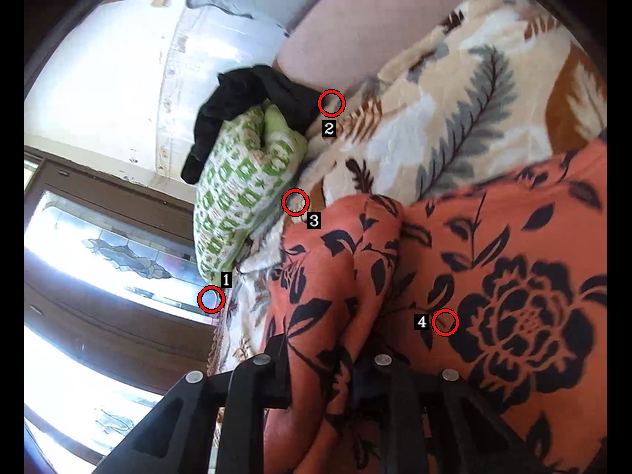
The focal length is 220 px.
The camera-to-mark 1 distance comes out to 40 inches.
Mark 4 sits 4 inches from the camera.
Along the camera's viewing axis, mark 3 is 15 inches out.
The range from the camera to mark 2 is 13 inches.
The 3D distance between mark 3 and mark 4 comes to 13 inches.
